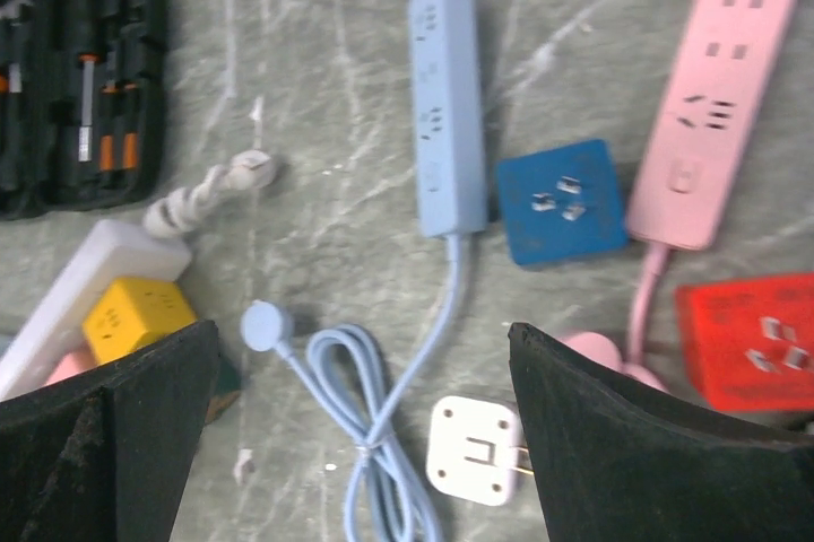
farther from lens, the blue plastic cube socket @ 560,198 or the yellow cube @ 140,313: the yellow cube
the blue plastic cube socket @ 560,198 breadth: 6.0 cm
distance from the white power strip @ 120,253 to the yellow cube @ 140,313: 4.9 cm
